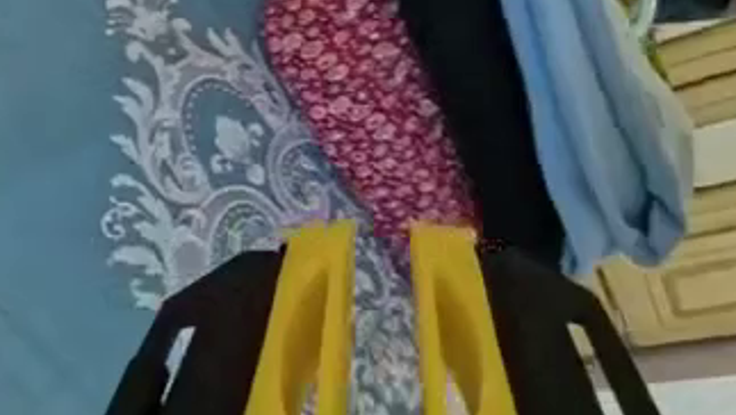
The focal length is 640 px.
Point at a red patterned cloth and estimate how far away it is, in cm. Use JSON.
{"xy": [340, 44], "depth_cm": 46.7}
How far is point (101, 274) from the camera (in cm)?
37.3
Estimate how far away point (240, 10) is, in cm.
51.4
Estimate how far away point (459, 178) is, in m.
0.552
